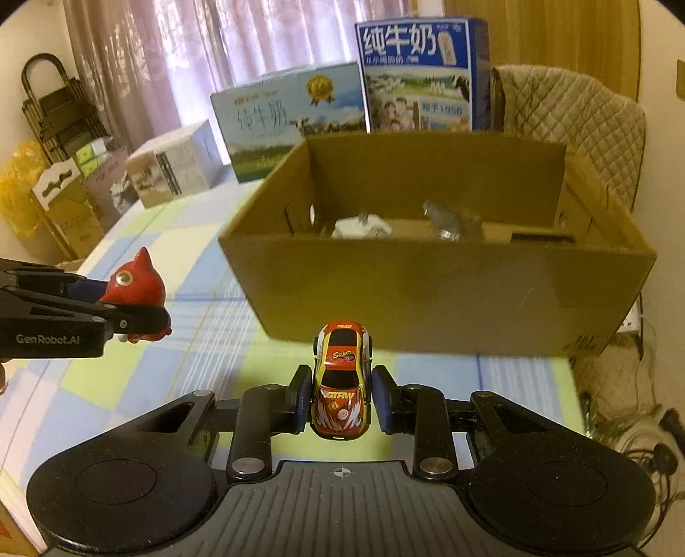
Tell me which of the open cardboard box at (428, 296) and the orange toy race car at (341, 386) sits nearer to the lens. the orange toy race car
Tell me which of the point at (345, 73) and the point at (405, 293) sits nearer to the lens. the point at (405, 293)
Tell me which of the point at (520, 353) and the point at (486, 189) sits nearer to the lens. the point at (520, 353)
Tell me which of the point at (475, 201) and the point at (572, 199) sits nearer to the lens. the point at (572, 199)
Range to the point at (512, 321)? 22.1 centimetres
Estimate how far the open cardboard box at (428, 296) lies from the orange toy race car at (341, 386) in the physical scene. 11.7 centimetres
